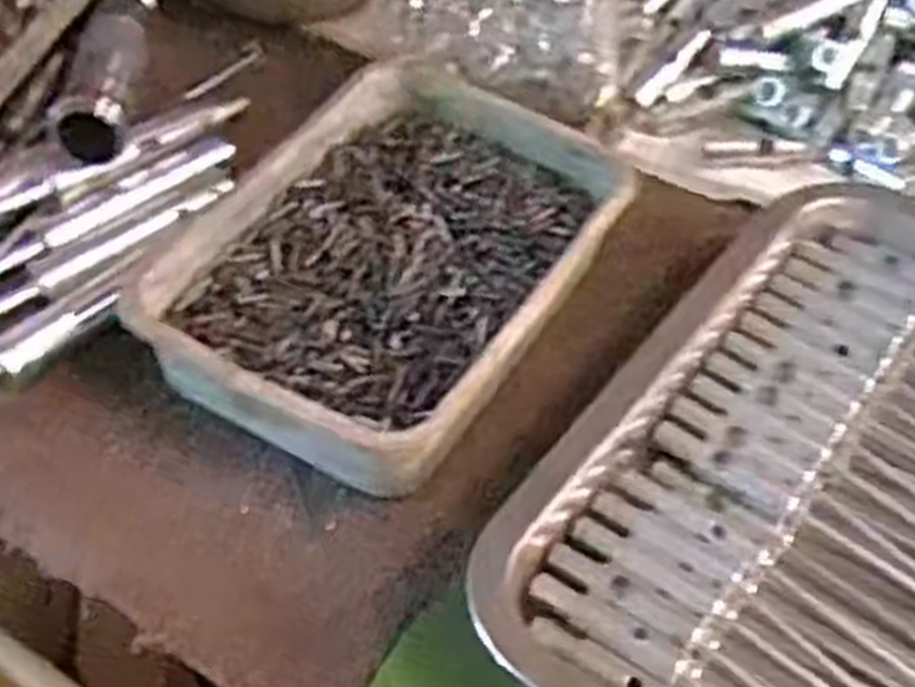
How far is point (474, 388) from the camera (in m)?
0.40
